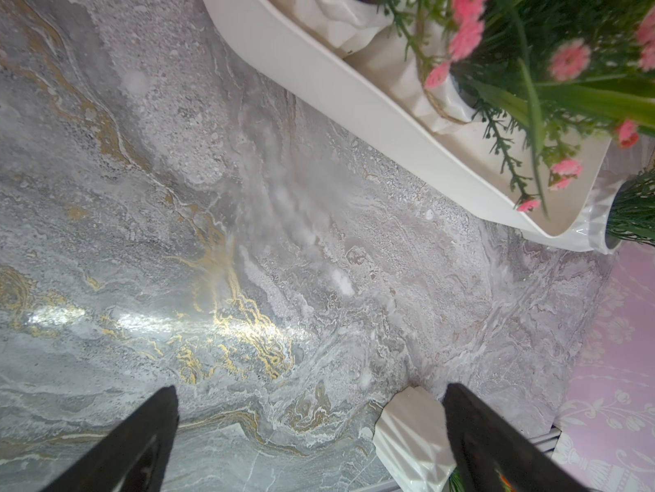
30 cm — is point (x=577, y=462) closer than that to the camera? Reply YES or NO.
NO.
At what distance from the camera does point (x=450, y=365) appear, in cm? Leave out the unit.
37.0
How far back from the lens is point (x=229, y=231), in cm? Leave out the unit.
18.8
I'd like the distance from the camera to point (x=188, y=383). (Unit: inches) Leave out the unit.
7.8
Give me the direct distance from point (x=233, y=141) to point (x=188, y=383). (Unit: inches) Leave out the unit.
6.5
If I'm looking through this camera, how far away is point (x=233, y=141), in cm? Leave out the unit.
17.7
